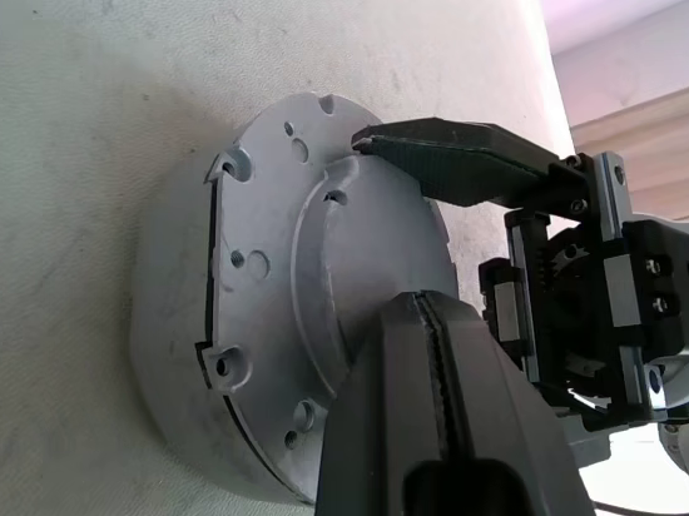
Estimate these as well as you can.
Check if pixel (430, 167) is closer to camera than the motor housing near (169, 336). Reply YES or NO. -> NO
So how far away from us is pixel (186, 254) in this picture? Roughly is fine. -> The camera is separated from pixel (186, 254) by 9 centimetres.
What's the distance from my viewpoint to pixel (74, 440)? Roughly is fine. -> The distance from the camera to pixel (74, 440) is 9 centimetres.
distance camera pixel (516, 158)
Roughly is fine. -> The distance between the lens and pixel (516, 158) is 13 centimetres.
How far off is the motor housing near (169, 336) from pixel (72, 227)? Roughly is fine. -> Taking depth into account, pixel (72, 227) and the motor housing near (169, 336) are 3 centimetres apart.
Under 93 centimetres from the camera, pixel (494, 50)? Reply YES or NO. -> YES
